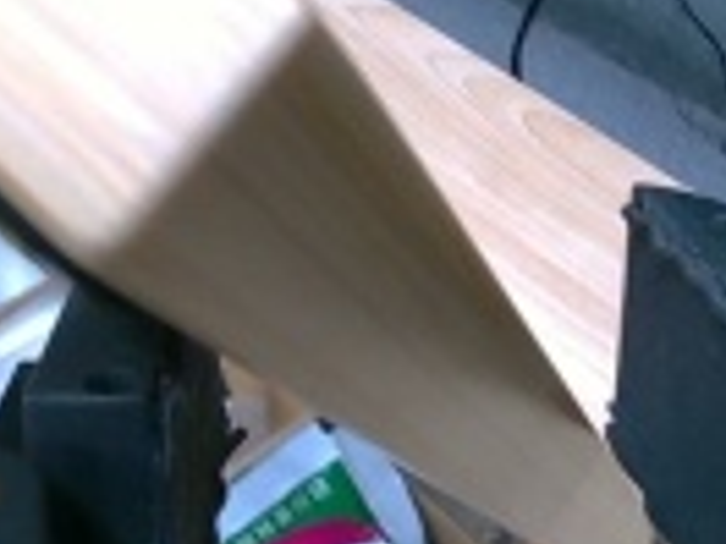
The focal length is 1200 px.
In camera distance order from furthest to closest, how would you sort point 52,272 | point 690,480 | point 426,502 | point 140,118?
point 52,272, point 426,502, point 690,480, point 140,118

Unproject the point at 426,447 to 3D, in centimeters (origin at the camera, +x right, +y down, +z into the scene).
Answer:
(0.5, 1.4, 9.9)

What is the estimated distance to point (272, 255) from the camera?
0.067 m

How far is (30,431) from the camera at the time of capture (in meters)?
0.073

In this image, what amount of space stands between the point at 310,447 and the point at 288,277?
198 mm

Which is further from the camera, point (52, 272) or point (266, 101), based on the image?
point (52, 272)

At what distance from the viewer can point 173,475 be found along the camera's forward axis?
0.076 m

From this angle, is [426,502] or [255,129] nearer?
[255,129]

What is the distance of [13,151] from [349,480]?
215mm

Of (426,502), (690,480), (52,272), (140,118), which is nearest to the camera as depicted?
(140,118)

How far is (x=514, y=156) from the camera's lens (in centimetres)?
44.4

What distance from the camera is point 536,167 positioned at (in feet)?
1.450

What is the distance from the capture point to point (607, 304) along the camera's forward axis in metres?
0.401

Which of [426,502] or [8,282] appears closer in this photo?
[426,502]

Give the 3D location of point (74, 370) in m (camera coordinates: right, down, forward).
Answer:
(-0.018, 0.006, 0.075)

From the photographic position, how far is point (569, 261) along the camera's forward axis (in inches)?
16.20

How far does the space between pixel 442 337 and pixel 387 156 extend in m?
0.023

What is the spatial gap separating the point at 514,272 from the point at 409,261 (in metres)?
0.333

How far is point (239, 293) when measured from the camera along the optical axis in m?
0.067

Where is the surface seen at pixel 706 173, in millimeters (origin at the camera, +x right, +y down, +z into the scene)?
(411, -121, 1446)

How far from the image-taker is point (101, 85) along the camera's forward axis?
2.25 inches

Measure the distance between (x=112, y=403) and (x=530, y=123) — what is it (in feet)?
1.306

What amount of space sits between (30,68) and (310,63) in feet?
0.046
